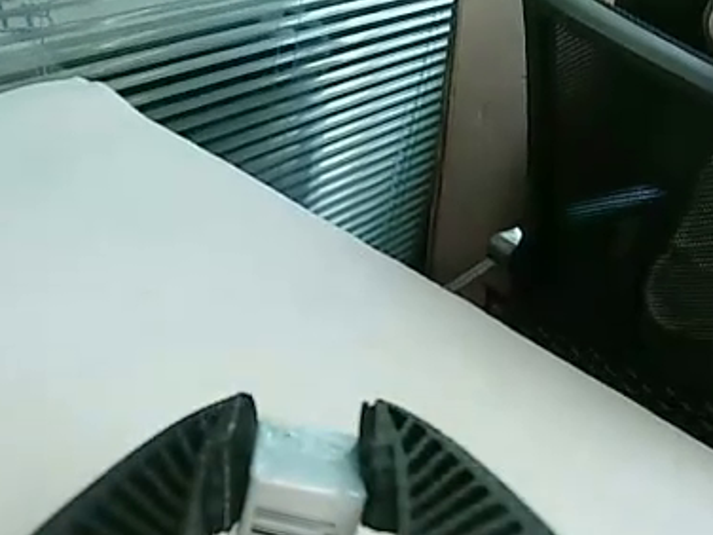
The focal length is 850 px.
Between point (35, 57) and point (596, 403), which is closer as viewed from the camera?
point (596, 403)

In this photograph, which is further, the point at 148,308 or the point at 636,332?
the point at 636,332

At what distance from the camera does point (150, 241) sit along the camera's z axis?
21.42 inches

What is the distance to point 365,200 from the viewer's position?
4.373 feet

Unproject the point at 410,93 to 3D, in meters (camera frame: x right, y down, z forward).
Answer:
(0.081, -0.261, 1.295)

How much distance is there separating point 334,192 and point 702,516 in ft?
2.878

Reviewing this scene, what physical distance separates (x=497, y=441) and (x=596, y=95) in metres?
0.284

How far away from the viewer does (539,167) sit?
2.351 ft

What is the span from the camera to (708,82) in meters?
0.502

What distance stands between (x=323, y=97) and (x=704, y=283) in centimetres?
63.9

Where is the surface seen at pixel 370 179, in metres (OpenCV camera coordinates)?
(0.022, -0.136, 1.321)

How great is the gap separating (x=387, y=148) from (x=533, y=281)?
590 millimetres

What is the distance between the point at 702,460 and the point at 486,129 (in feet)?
2.497

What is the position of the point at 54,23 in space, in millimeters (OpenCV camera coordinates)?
(-275, -222, 781)

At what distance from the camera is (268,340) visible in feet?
1.616

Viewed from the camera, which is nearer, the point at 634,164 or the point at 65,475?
the point at 65,475

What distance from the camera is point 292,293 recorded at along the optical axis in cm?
52.9

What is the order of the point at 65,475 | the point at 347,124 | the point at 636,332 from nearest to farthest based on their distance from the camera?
1. the point at 65,475
2. the point at 636,332
3. the point at 347,124

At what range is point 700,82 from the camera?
0.504 metres

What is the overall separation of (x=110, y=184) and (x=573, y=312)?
0.410m

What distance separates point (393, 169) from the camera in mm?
1358

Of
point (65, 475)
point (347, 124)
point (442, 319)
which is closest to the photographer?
point (65, 475)

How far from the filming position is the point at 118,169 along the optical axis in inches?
23.56
